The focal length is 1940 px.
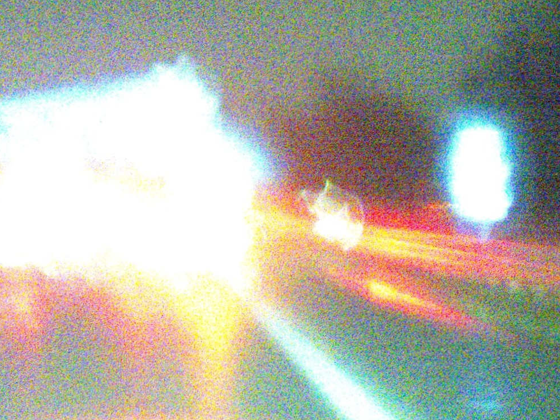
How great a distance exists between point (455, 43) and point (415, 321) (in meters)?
5.63

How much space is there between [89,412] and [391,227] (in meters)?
25.5

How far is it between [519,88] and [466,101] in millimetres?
1081

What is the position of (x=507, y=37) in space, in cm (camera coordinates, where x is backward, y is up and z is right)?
(-3917, 343, 454)

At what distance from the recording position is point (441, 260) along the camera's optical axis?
39.4 m

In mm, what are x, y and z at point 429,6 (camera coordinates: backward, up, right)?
(-39214, 4062, 2997)

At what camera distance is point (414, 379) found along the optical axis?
39343mm

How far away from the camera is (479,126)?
39343 millimetres

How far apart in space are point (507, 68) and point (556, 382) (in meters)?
6.32

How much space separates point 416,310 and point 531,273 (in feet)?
7.92

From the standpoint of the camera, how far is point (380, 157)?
131 feet

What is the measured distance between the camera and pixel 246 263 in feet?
112

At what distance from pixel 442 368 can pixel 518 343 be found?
1.61m

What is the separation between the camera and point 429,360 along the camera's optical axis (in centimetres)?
3926

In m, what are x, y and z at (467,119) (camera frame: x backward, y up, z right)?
(-39.32, 1.80, 3.78)

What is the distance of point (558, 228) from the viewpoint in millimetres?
39038

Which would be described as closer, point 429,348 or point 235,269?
point 235,269

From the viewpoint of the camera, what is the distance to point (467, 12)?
39.1 m

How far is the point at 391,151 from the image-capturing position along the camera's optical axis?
39440 millimetres
